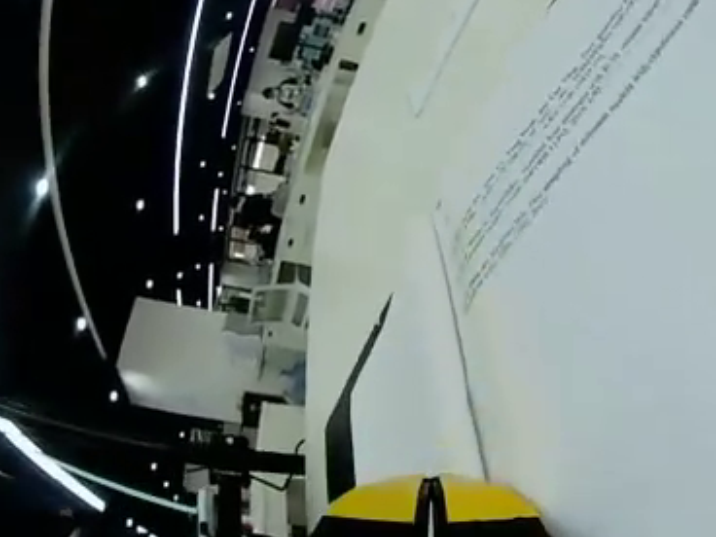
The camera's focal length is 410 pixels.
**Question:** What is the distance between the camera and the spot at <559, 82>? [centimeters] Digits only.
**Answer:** 11.2

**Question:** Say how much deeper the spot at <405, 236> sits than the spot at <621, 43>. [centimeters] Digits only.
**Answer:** 17.7

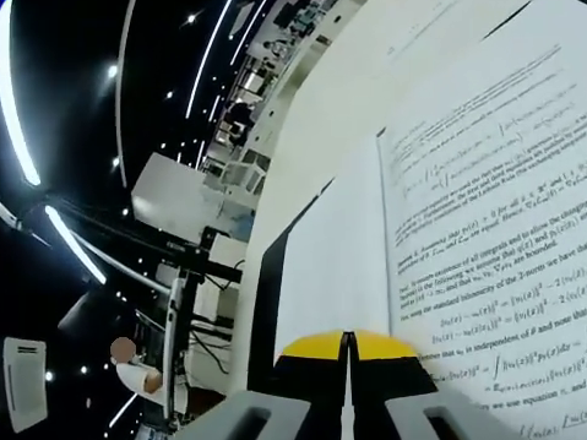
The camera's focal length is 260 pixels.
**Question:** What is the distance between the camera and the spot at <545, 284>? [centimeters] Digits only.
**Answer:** 4.9

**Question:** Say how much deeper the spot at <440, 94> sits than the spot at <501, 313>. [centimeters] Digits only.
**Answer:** 6.9

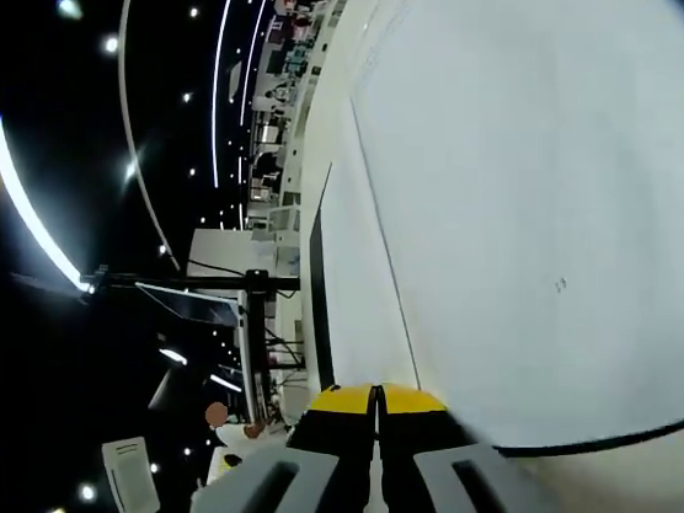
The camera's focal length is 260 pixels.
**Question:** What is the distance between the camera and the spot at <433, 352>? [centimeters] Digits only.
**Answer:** 8.7

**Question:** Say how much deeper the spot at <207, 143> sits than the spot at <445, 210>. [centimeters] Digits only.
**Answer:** 434.4

